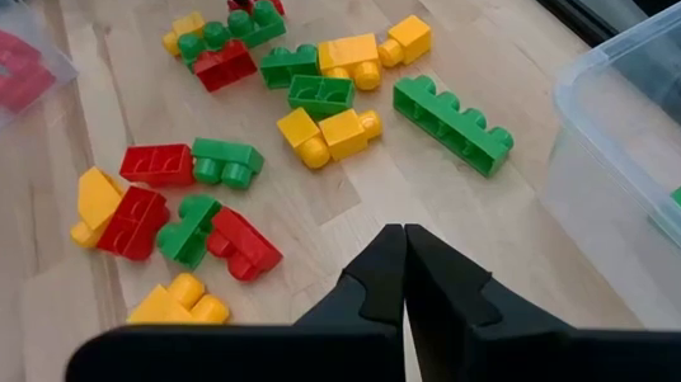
(1) How far is the small green block near column 320, row 94 from where the picture was taken?
Solution: Approximately 41.6 cm
(2) I need the width of the red block near column 239, row 245.
Solution: Approximately 3.8 cm
(3) Could you tell me how far apart the small green block near column 320, row 94 and the red block near column 239, row 245 really are?
Solution: Approximately 16.7 cm
(4) need width of the small green block near column 320, row 94
Solution: Approximately 4.2 cm
(5) Figure out the length of the small green block near column 320, row 94.
Solution: Approximately 6.8 cm
(6) I'd like the real length of the red block near column 239, row 245, please.
Solution: Approximately 6.6 cm
